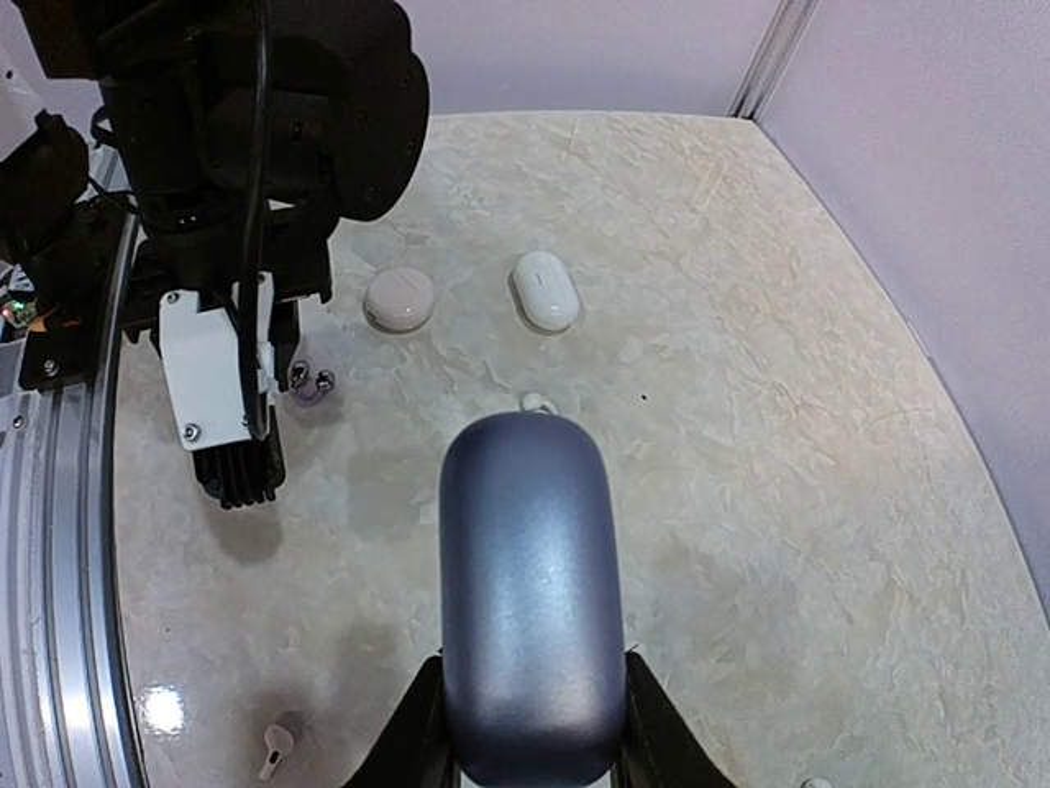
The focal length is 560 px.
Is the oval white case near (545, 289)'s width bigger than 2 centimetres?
yes

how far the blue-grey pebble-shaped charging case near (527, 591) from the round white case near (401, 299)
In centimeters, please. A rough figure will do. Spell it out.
thirty-two centimetres

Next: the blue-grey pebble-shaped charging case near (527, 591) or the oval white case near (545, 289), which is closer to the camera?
the blue-grey pebble-shaped charging case

